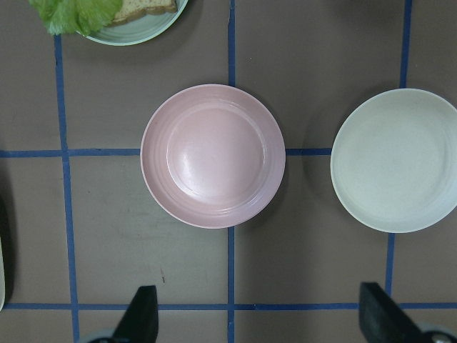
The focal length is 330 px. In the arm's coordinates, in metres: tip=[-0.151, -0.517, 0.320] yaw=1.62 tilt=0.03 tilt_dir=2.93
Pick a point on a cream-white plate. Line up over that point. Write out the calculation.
Cream-white plate: pixel (394, 157)
Spot straight below the gripper: (239, 192)
Offset right in the picture ≈ 0.225 m
Offset up in the picture ≈ 0.046 m
Picture right, in the arm's axes = (cos(yaw), sin(yaw)) = (cos(1.62), sin(1.62)) = (-0.049, 0.999)
Picture up, in the arm's axes = (-sin(yaw), cos(yaw)) = (-0.999, -0.049)
Move = offset right × picture right + offset up × picture up = 0.225 × (-0.049, 0.999) + 0.046 × (-0.999, -0.049) = (-0.057, 0.223) m
Goal = tip + move = (-0.151, -0.517) + (-0.057, 0.223) = (-0.208, -0.294) m
Distance to move = √((-0.057)² + 0.223²) = 0.230 m
Lined up already (within 0.02 m)? 0.230 ≥ 0.02, so no
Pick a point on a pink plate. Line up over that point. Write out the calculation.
Pink plate: pixel (213, 153)
Spot straight below the gripper: (239, 192)
Offset right in the picture ≈ -0.037 m
Offset up in the picture ≈ 0.059 m
Picture right, in the arm's axes = (cos(yaw), sin(yaw)) = (cos(1.62), sin(1.62)) = (-0.049, 0.999)
Picture up, in the arm's axes = (-sin(yaw), cos(yaw)) = (-0.999, -0.049)
Move = offset right × picture right + offset up × picture up = -0.037 × (-0.049, 0.999) + 0.059 × (-0.999, -0.049) = (-0.057, -0.040) m
Goal = tip + move = (-0.151, -0.517) + (-0.057, -0.040) = (-0.208, -0.557) m
Distance to move = √((-0.057)² + (-0.040)²) = 0.070 m
Lined up already (within 0.02 m)? 0.070 ≥ 0.02, so no
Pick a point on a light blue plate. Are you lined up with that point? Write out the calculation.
Light blue plate: pixel (146, 28)
Spot straight below the gripper: (239, 192)
Offset right in the picture ≈ -0.122 m
Offset up in the picture ≈ 0.232 m
Picture right, in the arm's axes = (cos(yaw), sin(yaw)) = (cos(1.62), sin(1.62)) = (-0.049, 0.999)
Picture up, in the arm's axes = (-sin(yaw), cos(yaw)) = (-0.999, -0.049)
Move = offset right × picture right + offset up × picture up = -0.122 × (-0.049, 0.999) + 0.232 × (-0.999, -0.049) = (-0.226, -0.133) m
Goal = tip + move = (-0.151, -0.517) + (-0.226, -0.133) = (-0.377, -0.650) m
Distance to move = √((-0.226)² + (-0.133)²) = 0.262 m
Lined up (within 0.02 m)? 0.262 ≥ 0.02, so no
